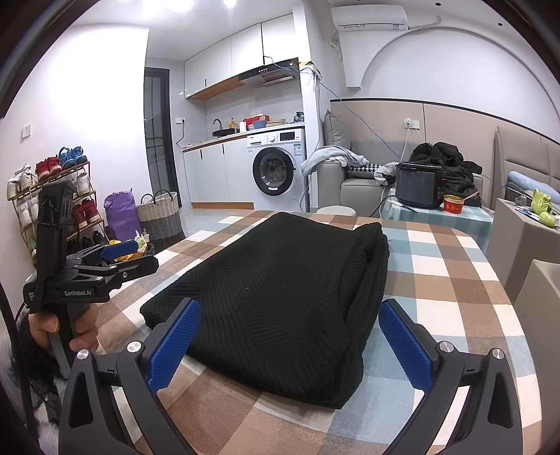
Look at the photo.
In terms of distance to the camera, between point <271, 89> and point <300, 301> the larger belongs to point <271, 89>.
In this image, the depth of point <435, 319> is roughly 0.19 meters.
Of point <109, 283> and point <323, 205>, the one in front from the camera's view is point <109, 283>.
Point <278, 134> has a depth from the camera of 1.82 meters.
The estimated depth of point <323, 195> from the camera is 1.70 meters.
